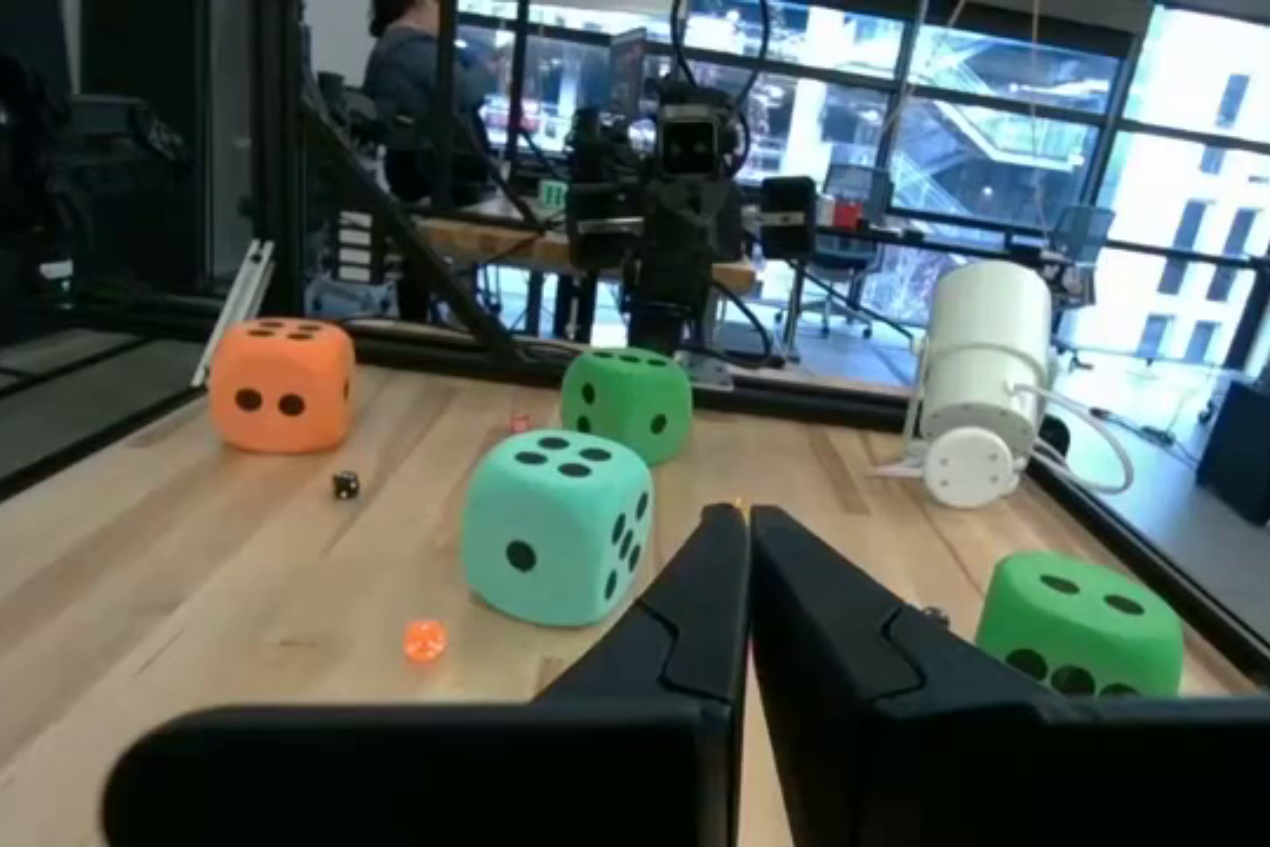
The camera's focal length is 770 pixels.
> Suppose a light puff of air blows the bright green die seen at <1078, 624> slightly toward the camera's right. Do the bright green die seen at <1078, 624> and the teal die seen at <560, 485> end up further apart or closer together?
further apart
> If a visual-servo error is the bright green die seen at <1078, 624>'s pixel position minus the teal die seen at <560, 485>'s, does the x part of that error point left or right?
right
